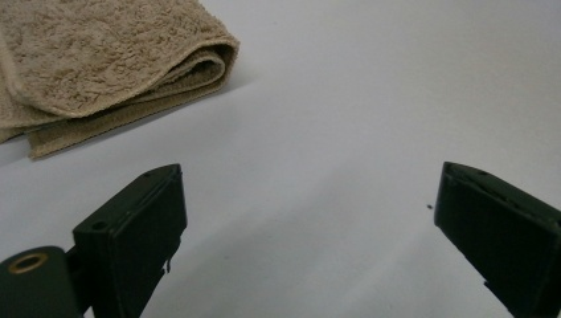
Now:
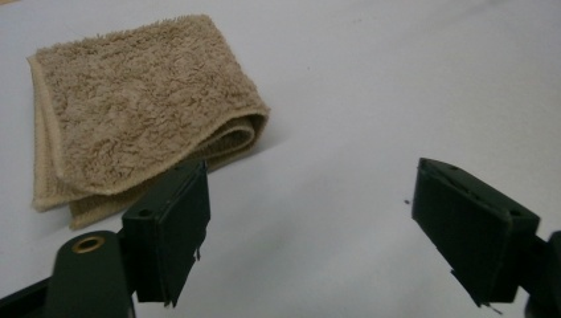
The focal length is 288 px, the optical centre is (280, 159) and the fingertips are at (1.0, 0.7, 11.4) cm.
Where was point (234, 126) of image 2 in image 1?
[205, 56]
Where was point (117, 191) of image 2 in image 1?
[82, 114]
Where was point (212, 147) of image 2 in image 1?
[182, 81]
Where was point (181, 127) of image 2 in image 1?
[150, 61]
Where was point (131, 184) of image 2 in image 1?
[98, 108]
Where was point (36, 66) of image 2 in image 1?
out of view
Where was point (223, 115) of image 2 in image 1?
[193, 44]
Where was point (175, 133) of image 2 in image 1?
[144, 65]
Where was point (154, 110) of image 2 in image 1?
[120, 46]
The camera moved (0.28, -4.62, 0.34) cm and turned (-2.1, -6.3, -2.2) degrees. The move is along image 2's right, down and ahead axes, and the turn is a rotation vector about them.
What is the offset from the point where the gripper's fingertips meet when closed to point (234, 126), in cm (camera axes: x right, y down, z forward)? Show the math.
In image 1: (205, 56)
Lens distortion: small
With the camera's turn undone = (205, 56) rotated by (2.1, 6.3, 2.2) degrees = (241, 44)
Disparity in y = 44 - 126 = -82 px
Pixels from centre = 44 - 159 = -115 px
Depth = (focal length * move down - pixels from centre * move ahead) / disparity = (288 * (-4.62) - (-115) * 0.34) / (-82) = (-1330.56 - (-39.1)) / (-82) = -1291.46 / (-82) = 15.7 cm
Right of the camera = (x - centre x) * depth / focal length = (234 - 280) * 15.7 / 288 = -2.5 cm
Down from the camera = (y - centre y) * depth / focal length = (126 - 159) * 15.7 / 288 = -1.8 cm
From the fingertips = (right, down, depth) - fingertips = (-2.5, -1.8, 15.7) - (1.0, 0.7, 11.4) = (-3.5, -2.5, 4.3) cm
Between the fingers? no
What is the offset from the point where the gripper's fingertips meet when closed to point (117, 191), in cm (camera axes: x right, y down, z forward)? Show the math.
In image 1: (82, 114)
Lens distortion: small
With the camera's turn undone = (82, 114) rotated by (2.1, 6.3, 2.2) degrees = (126, 100)
Disparity in y = 100 - 191 = -91 px
Pixels from centre = 100 - 159 = -59 px
Depth = (focal length * move down - pixels from centre * move ahead) / disparity = (288 * (-4.62) - (-59) * 0.34) / (-91) = (-1330.56 - (-20.06)) / (-91) = -1310.5 / (-91) = 14.4 cm
Right of the camera ~ -8.3 cm
Down from the camera ~ 1.6 cm
From the fingertips = (right, down, depth) - fingertips = (-8.3, 1.6, 14.4) - (1.0, 0.7, 11.4) = (-9.3, 0.9, 3.0) cm
Between the fingers? no
